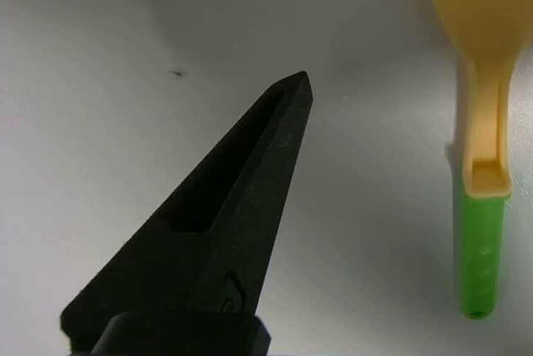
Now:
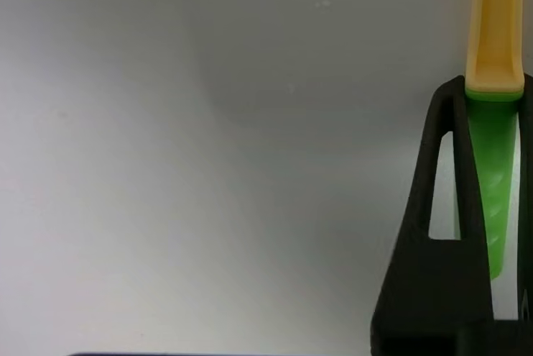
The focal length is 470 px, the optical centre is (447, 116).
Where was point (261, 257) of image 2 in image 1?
[300, 298]
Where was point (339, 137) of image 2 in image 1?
[369, 207]
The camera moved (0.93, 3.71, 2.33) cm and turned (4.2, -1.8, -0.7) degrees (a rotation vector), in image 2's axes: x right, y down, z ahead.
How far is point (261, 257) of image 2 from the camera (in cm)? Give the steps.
Match in image 1: (300, 298)
Lens distortion: small
Without the rotation = (300, 298) rotated by (-4.2, 1.8, 0.7) degrees = (309, 335)
Parallax in y = 335 − 257 = 78 px
Pixels from centre = 335 − 116 = 219 px
Depth = (focal length × move down − pixels from centre × move ahead) ÷ parallax = (470 × 3.71 − 219 × 2.33) ÷ 78 = (1743.7 − 510.27) ÷ 78 = 1233.43 ÷ 78 = 15.8 cm
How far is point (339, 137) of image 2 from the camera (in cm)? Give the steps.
Match in image 1: (369, 207)
Lens distortion: small
Without the rotation = (369, 207) rotated by (-4.2, 1.8, 0.7) degrees = (382, 242)
Parallax in y = 242 − 137 = 105 px
Pixels from centre = 242 − 116 = 126 px
Depth = (focal length × move down − pixels from centre × move ahead) ÷ parallax = (470 × 3.71 − 126 × 2.33) ÷ 105 = (1743.7 − 293.58) ÷ 105 = 1450.12 ÷ 105 = 13.8 cm
